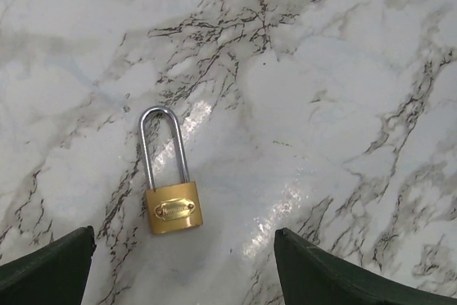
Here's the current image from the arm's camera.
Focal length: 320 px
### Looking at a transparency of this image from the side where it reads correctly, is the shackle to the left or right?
left

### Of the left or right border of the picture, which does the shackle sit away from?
right

